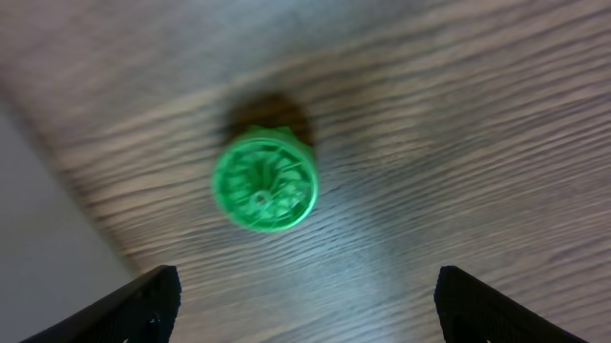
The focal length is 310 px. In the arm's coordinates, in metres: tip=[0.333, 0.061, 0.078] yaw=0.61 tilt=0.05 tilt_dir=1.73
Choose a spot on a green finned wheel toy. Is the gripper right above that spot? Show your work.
Green finned wheel toy: at (265, 174)
Going straight down, the gripper lands at: (300, 197)
Offset right in the picture ≈ -0.016 m
Offset up in the picture ≈ 0.011 m
Picture right, in the arm's axes = (cos(yaw), sin(yaw)) = (cos(0.61), sin(0.61)) = (0.820, 0.573)
Picture up, in the arm's axes = (-sin(yaw), cos(yaw)) = (-0.573, 0.820)
Move = offset right · picture right + offset up · picture up = -0.016 · (0.820, 0.573) + 0.011 · (-0.573, 0.820) = (-0.019, 0.000) m
Goal = tip + move = (0.333, 0.061) + (-0.019, 0.000) = (0.314, 0.061) m
Distance to move = √((-0.019)² + 0.000²) = 0.019 m
Lined up (within 0.02 m)? 0.019 < 0.02, so yes
